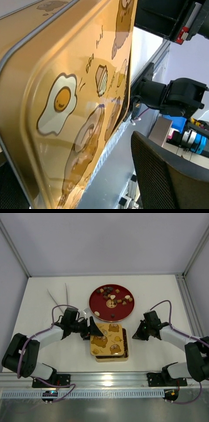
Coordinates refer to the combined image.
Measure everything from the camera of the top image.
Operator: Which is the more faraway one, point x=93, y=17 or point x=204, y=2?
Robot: point x=204, y=2
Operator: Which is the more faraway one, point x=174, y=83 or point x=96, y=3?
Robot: point x=174, y=83
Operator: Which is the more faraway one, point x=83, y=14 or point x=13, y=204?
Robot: point x=83, y=14
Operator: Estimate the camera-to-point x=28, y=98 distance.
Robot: 7.2 cm
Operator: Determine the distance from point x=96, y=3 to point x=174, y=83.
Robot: 41.1 cm
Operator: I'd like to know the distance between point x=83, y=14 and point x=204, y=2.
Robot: 21.8 cm
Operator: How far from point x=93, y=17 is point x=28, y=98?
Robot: 6.2 cm
